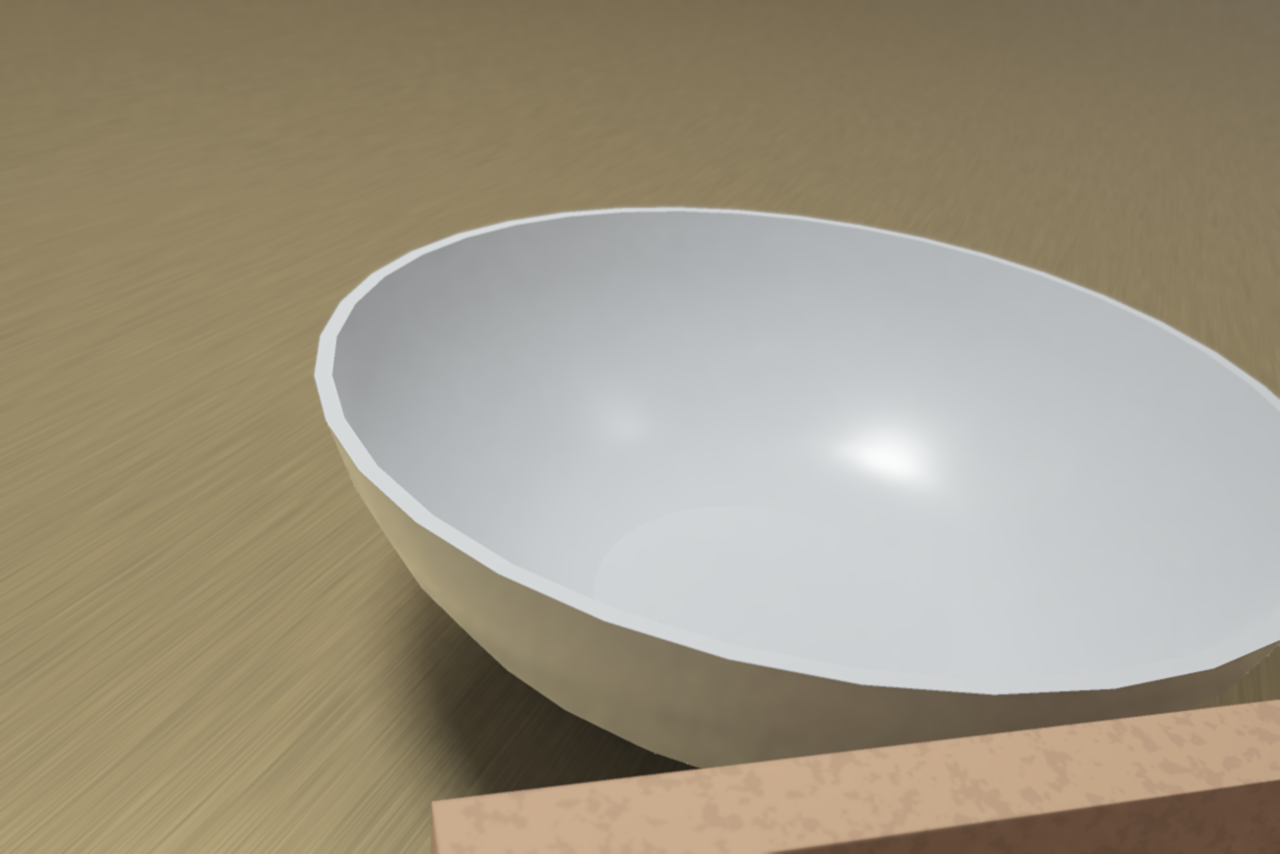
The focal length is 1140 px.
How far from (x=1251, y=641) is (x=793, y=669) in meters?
0.067

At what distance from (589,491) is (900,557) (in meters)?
0.077

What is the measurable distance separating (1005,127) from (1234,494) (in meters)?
0.565

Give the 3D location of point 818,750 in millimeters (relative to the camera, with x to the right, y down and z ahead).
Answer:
(24, 44, 156)

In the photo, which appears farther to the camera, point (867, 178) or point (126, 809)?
point (867, 178)

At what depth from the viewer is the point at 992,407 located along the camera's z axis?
0.954 feet

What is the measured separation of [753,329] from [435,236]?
0.187 m

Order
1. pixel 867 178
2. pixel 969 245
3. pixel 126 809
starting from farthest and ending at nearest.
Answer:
pixel 867 178, pixel 969 245, pixel 126 809

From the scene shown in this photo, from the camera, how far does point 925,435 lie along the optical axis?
0.973ft

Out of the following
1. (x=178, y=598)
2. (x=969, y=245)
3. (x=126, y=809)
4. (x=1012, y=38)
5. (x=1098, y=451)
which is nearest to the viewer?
(x=126, y=809)

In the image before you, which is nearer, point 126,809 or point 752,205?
point 126,809

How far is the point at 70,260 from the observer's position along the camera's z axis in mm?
395

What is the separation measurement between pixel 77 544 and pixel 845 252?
0.203 m

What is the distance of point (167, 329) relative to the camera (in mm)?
355

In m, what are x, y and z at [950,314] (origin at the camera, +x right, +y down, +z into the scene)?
(0.082, -0.030, 0.301)

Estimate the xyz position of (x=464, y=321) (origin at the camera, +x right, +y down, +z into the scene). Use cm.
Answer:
(-4.1, -2.5, 26.9)

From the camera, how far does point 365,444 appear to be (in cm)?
21.2

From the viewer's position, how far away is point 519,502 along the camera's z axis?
0.263 metres

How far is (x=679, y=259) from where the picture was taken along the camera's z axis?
0.307 m

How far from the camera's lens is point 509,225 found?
280 mm

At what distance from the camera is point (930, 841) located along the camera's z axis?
10.8 cm

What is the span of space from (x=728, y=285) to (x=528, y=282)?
0.189ft

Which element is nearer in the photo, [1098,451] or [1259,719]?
[1259,719]
